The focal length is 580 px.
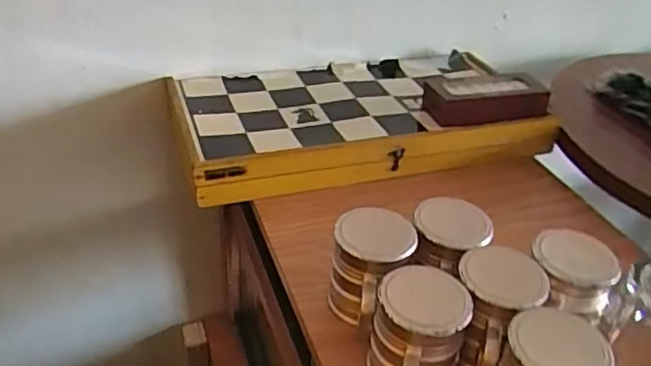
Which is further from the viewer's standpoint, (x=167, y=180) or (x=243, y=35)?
(x=243, y=35)

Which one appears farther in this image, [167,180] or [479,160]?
[167,180]

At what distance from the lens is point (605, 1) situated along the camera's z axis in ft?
3.852

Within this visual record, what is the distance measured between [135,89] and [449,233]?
0.506 meters

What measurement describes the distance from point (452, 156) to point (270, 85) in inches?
11.09

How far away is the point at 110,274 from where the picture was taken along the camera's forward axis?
3.294ft

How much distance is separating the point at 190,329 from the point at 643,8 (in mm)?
1104

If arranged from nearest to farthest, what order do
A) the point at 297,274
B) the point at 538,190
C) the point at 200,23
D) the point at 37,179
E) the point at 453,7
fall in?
1. the point at 297,274
2. the point at 538,190
3. the point at 37,179
4. the point at 200,23
5. the point at 453,7

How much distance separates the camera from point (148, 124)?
0.859 m

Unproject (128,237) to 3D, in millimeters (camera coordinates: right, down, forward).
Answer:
(-330, 91, 976)

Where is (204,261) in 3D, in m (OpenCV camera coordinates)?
(-0.214, 0.139, 1.030)

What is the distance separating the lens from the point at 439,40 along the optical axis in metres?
1.249

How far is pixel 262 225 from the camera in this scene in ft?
2.132

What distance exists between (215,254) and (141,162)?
0.724 feet

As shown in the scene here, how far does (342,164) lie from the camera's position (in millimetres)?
704

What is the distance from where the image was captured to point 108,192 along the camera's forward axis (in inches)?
36.33

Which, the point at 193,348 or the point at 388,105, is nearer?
the point at 388,105

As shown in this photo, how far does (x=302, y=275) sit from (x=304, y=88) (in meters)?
0.330

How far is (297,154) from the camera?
0.681m

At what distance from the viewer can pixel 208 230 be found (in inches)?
39.14

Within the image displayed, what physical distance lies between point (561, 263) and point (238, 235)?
609 mm

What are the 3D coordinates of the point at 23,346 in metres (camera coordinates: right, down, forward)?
(-0.526, 0.285, 1.009)

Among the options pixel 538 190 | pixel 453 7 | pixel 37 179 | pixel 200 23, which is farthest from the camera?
pixel 453 7
